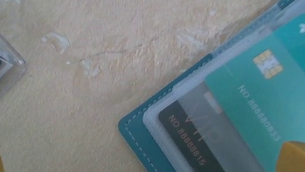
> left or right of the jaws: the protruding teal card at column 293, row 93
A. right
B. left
A. right
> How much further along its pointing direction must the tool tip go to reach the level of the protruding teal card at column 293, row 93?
32 mm
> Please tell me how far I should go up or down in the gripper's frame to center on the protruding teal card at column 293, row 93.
4 mm up
